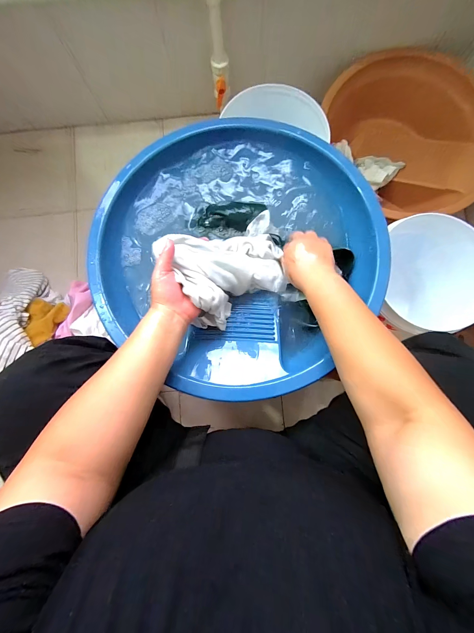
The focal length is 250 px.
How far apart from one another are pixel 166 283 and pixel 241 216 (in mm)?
207

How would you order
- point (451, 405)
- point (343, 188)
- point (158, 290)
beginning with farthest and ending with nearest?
point (343, 188) → point (158, 290) → point (451, 405)

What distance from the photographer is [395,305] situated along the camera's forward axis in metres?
0.781

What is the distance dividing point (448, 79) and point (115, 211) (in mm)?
909

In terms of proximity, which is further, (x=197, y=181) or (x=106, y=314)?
(x=197, y=181)

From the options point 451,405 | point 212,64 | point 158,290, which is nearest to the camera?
point 451,405

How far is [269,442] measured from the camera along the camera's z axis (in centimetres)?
38.0

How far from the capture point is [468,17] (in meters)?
0.719

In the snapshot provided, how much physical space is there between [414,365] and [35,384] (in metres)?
0.445

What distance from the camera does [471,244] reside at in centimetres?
55.3

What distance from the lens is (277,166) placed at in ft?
1.556

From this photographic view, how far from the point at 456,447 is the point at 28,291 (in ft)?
3.072

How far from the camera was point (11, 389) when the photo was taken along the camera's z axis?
0.297 meters

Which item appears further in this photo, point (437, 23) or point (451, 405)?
point (437, 23)

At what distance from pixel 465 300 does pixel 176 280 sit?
66.9 cm

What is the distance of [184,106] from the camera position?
0.785 meters

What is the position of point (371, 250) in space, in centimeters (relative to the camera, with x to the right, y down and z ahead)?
(22.6, -11.1, 41.8)

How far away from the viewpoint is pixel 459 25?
29.16 inches

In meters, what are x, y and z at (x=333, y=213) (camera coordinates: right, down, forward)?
(0.183, -0.195, 0.474)

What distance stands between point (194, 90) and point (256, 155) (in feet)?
1.579

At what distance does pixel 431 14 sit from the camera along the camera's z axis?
771 millimetres

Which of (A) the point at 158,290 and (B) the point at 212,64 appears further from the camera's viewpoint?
(B) the point at 212,64

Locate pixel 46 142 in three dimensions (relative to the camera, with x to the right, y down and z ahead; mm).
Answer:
(-627, -572, 821)
